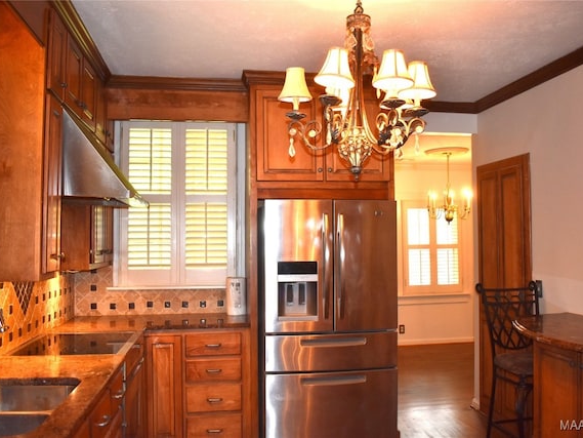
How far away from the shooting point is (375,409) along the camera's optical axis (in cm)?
307

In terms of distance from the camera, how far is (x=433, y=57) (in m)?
2.87

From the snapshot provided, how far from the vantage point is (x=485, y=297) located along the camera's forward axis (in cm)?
317

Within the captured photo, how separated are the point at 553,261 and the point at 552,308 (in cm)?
32

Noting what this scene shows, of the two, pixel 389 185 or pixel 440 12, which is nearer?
pixel 440 12

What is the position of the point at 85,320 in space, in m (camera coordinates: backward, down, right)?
(-3.31, 0.72, -1.46)

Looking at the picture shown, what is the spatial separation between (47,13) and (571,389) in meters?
2.99

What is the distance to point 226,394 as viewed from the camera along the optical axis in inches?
122

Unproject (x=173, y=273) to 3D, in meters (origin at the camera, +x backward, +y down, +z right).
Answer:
(-3.50, 0.41, -0.88)

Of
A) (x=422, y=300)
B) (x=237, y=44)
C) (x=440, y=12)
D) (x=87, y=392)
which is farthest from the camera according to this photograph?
(x=422, y=300)

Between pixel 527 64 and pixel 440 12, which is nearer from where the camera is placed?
pixel 440 12

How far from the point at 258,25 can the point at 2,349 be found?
207 cm

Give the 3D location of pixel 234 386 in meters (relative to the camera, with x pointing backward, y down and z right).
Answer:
(-3.10, 1.11, -0.38)

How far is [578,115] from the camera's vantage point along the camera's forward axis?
2.87m

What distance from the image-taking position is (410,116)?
1.96m

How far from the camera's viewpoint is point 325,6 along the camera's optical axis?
2.23 metres

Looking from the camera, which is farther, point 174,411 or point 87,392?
point 174,411

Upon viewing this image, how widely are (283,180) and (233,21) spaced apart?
43.8 inches

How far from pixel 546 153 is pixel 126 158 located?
2997 mm

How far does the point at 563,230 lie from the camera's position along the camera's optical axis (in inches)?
118

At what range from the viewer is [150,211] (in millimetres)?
3478

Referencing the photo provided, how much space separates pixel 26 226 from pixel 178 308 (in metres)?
1.71

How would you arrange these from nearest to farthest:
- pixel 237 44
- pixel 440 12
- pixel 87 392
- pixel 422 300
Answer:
pixel 87 392 < pixel 440 12 < pixel 237 44 < pixel 422 300
